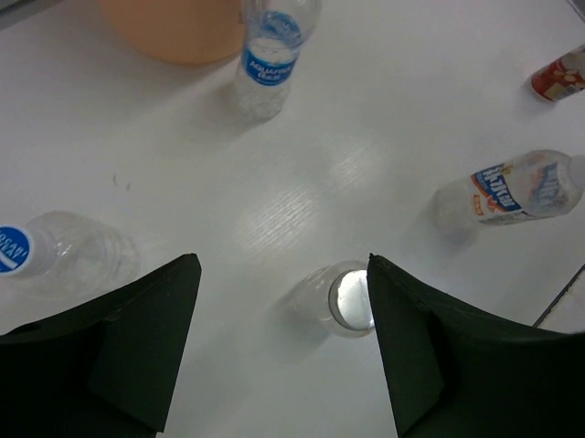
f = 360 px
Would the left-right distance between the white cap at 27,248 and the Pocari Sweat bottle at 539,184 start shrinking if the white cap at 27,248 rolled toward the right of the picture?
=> yes
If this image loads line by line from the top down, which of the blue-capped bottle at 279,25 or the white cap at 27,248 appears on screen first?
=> the blue-capped bottle
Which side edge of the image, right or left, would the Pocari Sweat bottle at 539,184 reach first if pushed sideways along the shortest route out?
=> right
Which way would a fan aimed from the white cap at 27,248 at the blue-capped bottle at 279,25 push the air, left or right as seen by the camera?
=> right
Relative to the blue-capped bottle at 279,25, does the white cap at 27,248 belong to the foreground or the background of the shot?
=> the foreground
